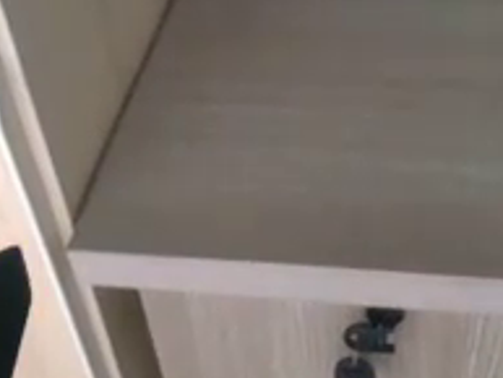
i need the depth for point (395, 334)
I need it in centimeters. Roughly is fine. 49 cm
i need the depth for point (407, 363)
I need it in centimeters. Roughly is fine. 51 cm
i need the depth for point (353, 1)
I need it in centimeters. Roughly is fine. 63 cm
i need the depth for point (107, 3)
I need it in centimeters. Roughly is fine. 53 cm
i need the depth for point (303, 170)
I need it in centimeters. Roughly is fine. 51 cm
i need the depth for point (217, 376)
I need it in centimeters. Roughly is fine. 55 cm
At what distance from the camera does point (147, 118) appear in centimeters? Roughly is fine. 55 cm
